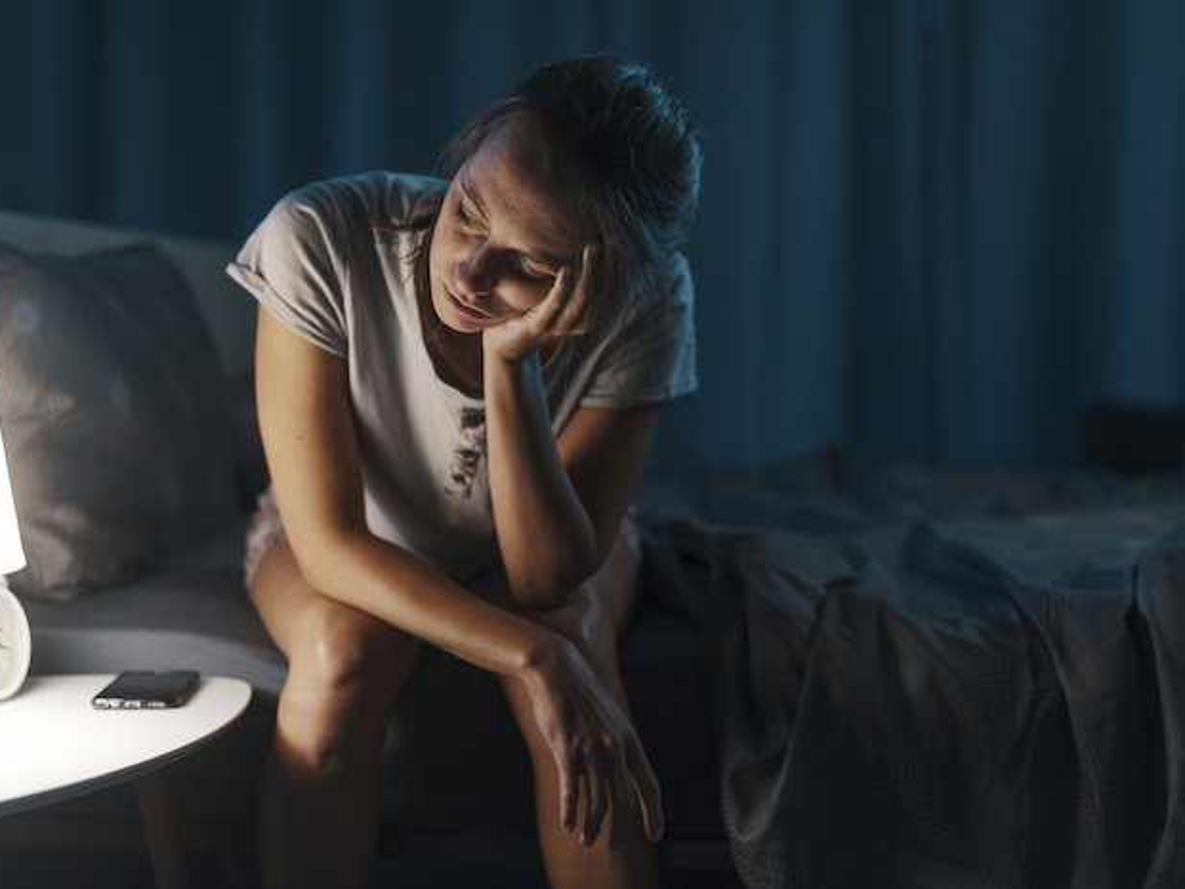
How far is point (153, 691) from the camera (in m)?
1.230
